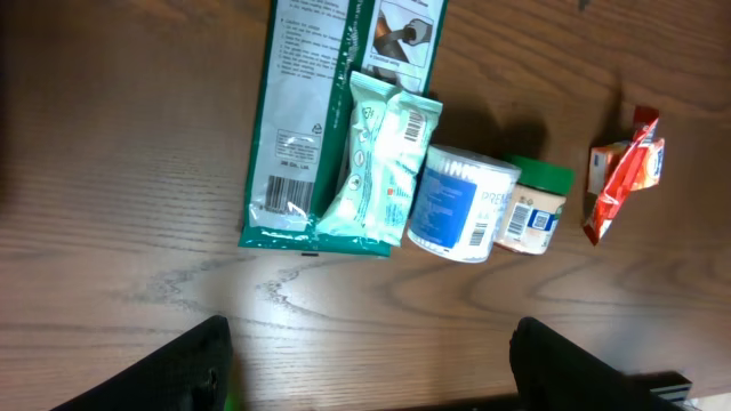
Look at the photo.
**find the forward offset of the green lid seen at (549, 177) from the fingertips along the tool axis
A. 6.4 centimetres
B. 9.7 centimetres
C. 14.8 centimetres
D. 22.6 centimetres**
D.

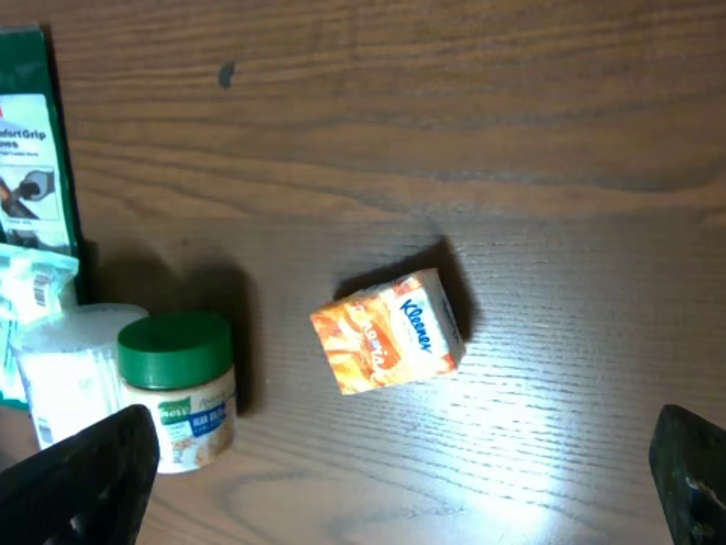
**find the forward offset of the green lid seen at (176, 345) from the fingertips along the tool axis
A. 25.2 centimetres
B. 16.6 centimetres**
B.

